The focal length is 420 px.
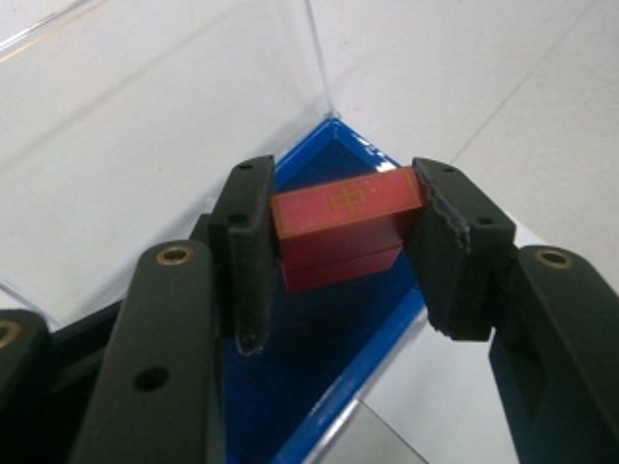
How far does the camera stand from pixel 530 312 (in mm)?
64

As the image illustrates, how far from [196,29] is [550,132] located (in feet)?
0.64

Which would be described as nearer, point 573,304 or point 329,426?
point 573,304

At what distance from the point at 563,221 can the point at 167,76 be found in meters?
0.20

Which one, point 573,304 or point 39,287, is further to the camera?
point 39,287

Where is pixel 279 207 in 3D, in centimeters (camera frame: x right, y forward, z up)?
(-0.6, 8.3, 0.5)

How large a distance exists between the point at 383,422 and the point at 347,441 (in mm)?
15

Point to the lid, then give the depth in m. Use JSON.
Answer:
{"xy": [97, 136], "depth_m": 0.196}

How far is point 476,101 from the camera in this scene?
8.58 inches

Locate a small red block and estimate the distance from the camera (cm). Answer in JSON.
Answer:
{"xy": [349, 227], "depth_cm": 8.3}

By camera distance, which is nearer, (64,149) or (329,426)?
(329,426)

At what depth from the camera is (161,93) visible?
0.21 m

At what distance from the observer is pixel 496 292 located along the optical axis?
0.246 ft

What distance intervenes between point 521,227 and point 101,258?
18.1 centimetres

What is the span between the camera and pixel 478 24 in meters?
0.24

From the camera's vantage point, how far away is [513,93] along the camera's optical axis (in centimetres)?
22.2

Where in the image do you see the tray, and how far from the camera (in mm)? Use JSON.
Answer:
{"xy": [329, 356], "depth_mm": 146}

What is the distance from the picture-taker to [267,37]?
22.8 cm

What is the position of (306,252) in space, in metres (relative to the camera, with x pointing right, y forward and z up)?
(-0.001, 0.089, -0.004)

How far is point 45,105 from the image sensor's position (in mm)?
202
